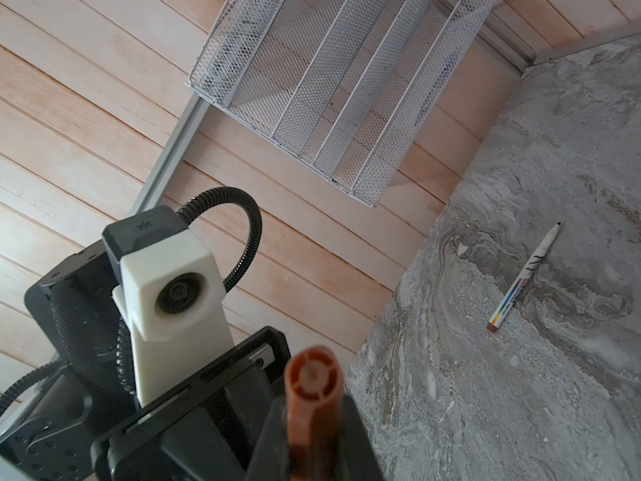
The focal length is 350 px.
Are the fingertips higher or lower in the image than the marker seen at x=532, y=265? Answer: In the image, the fingertips appear lower than the marker seen at x=532, y=265.
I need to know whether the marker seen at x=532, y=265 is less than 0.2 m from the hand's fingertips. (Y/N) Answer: N
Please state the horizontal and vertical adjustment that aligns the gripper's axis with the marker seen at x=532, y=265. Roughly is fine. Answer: You'd move 0.24 m to the right and 0.13 m down.
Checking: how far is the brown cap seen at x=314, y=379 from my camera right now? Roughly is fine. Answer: Close to 0.07 m.
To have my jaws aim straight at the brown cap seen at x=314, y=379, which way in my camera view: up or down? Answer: Should be up.
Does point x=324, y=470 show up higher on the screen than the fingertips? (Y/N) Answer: N.
